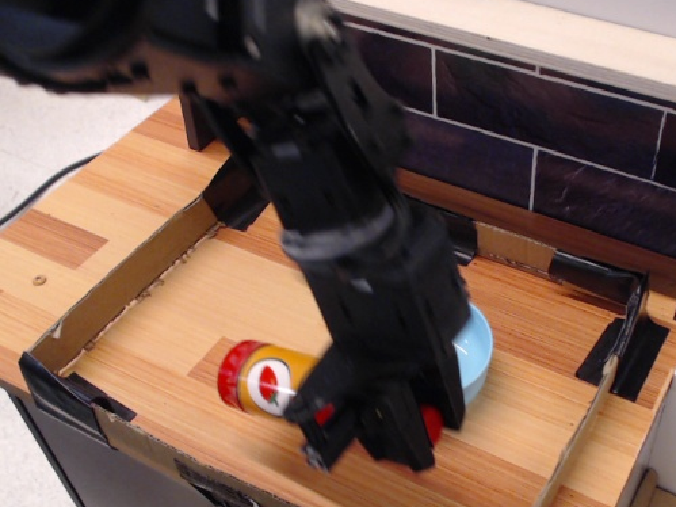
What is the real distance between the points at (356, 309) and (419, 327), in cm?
2.5
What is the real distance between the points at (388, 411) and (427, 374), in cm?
3.8
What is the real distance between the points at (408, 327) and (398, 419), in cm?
4.6
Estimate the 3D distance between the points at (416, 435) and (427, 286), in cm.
7.2
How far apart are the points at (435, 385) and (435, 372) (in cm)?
0.9
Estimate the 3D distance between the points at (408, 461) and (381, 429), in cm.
2.1
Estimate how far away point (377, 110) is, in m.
0.263
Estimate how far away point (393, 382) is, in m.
0.301
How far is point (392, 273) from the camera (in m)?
0.257
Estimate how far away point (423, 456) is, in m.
0.320
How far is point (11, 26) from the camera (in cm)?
16.7
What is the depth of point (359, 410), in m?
0.296
